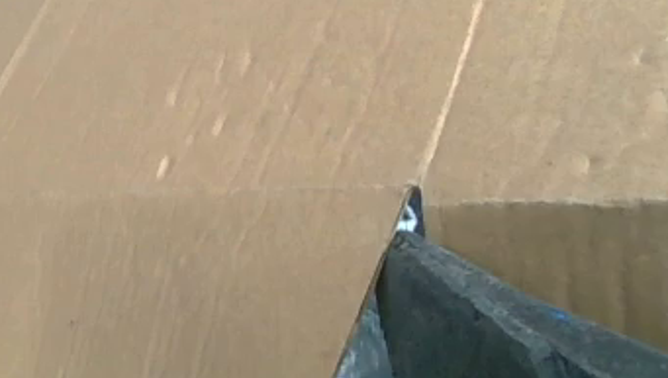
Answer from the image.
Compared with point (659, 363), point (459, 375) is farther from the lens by 22 mm.
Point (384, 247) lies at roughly 153 mm from the camera.
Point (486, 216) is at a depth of 151 mm.
